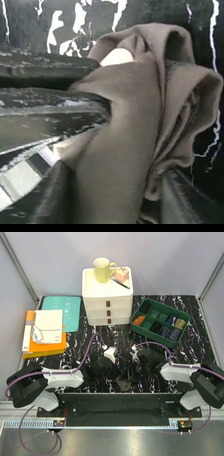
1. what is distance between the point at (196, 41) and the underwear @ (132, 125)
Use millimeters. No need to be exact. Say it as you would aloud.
forty millimetres
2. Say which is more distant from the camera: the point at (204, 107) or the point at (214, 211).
the point at (204, 107)
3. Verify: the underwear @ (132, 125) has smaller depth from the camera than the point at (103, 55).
yes
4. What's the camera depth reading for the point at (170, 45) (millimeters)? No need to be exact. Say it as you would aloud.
one hundred thirty-two millimetres
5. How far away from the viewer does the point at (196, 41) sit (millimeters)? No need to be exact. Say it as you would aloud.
one hundred thirty-two millimetres
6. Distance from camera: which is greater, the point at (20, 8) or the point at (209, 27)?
the point at (20, 8)
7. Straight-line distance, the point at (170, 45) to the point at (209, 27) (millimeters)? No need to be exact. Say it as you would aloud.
fourteen millimetres
